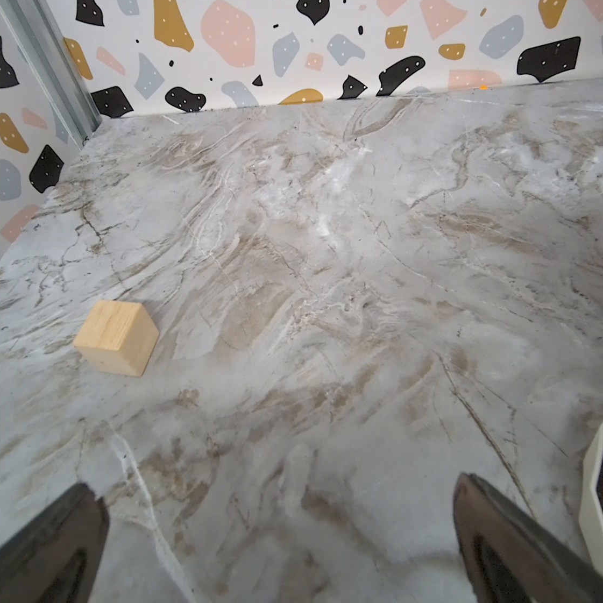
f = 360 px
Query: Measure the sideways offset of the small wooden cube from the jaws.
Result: 8.7 cm left
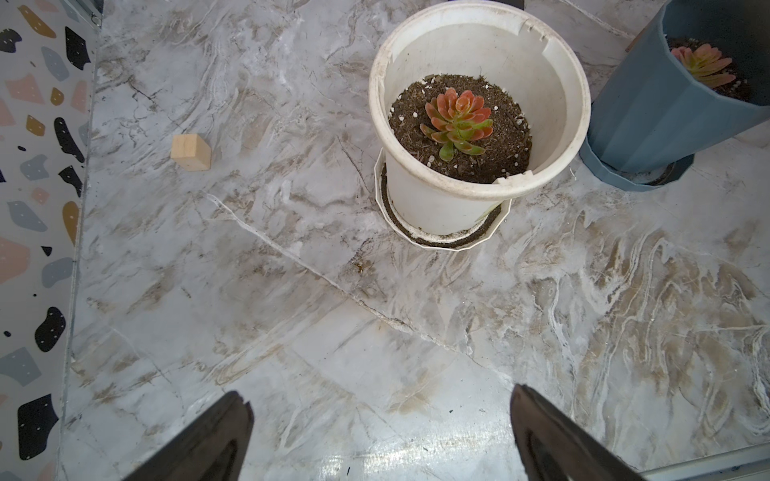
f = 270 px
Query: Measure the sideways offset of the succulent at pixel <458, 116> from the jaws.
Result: 6.9 cm right
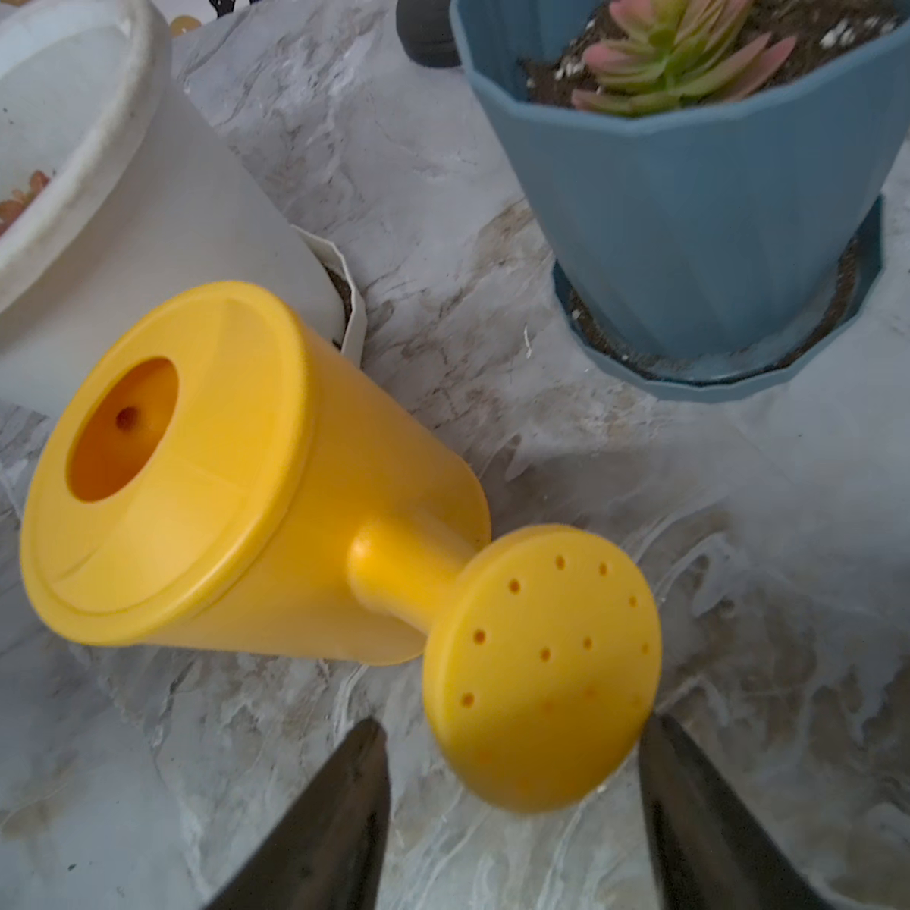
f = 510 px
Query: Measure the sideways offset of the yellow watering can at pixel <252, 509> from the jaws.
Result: 5.9 cm left
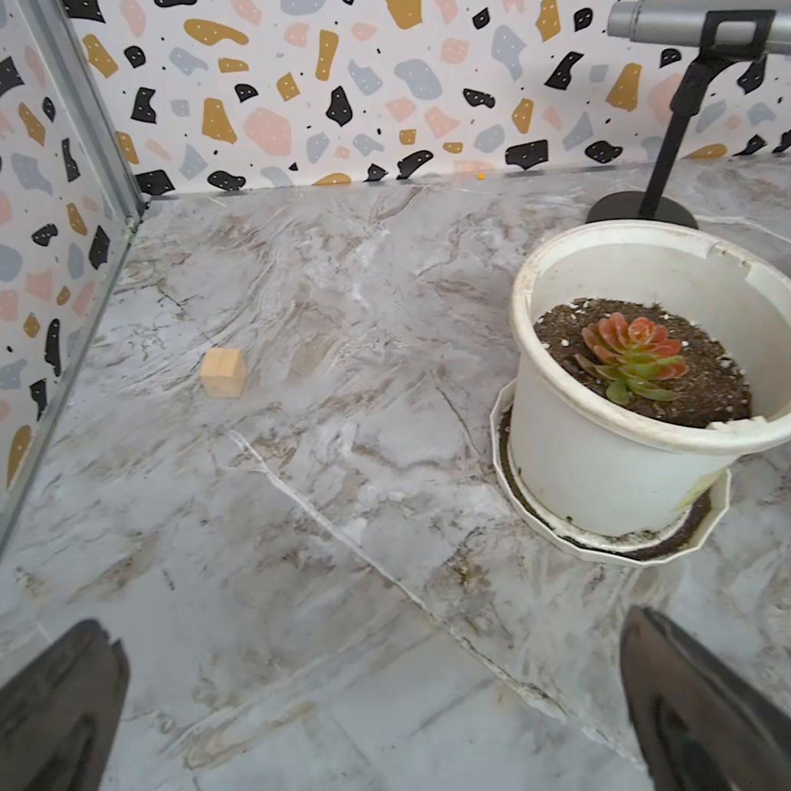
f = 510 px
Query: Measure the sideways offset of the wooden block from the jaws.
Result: 12.2 cm left
